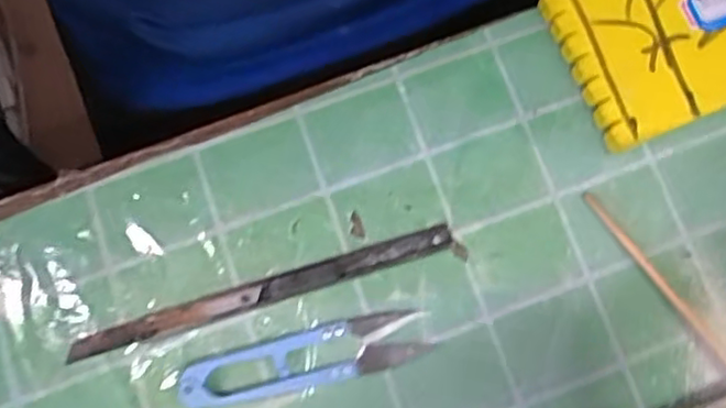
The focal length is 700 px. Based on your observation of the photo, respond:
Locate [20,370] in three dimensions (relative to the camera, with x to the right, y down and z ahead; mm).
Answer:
(-139, 67, 315)

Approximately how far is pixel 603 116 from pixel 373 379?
15.2 centimetres

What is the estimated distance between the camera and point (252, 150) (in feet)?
1.056

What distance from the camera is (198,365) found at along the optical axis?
30.1 centimetres

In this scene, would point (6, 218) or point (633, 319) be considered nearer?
point (633, 319)

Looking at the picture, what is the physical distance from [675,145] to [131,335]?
0.821 ft

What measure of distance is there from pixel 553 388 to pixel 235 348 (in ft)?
0.443

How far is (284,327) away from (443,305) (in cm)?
6.8

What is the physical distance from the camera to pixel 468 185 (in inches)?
12.26

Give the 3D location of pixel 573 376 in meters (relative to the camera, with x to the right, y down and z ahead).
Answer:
(0.090, 0.073, 0.295)

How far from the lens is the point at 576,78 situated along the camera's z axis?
310mm

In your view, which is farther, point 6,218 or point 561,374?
point 6,218

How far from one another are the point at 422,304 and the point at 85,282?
144mm

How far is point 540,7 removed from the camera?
1.026 feet

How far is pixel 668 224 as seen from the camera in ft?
0.984

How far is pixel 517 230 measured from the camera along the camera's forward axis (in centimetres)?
30.6

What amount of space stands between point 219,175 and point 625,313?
0.189 metres

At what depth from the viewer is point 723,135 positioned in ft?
0.990

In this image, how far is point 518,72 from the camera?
317 millimetres

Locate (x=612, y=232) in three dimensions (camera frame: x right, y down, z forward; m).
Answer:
(0.111, 0.013, 0.301)
